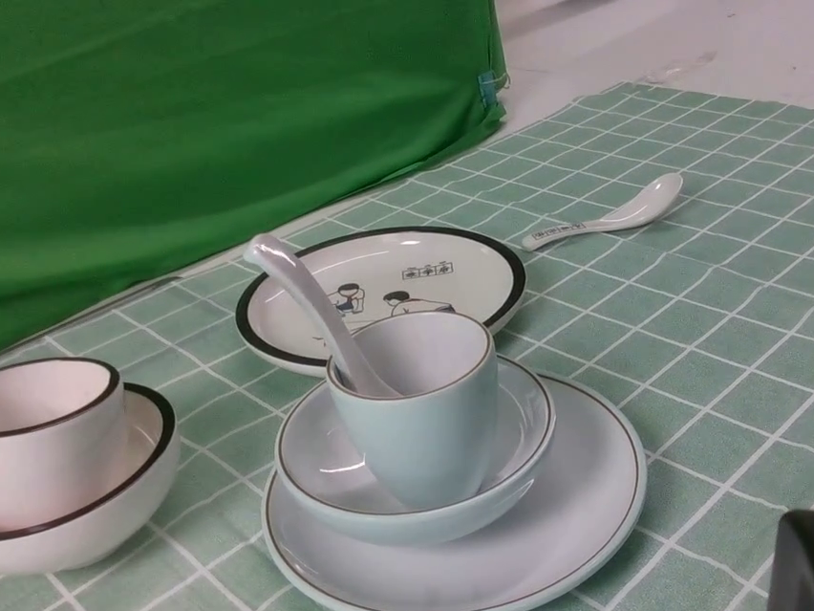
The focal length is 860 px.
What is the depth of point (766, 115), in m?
0.87
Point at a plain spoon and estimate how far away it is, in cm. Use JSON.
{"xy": [653, 199], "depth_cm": 66.5}
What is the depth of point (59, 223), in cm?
60.3
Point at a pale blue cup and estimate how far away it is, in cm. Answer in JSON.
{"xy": [420, 433], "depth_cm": 35.2}
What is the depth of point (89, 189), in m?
0.61
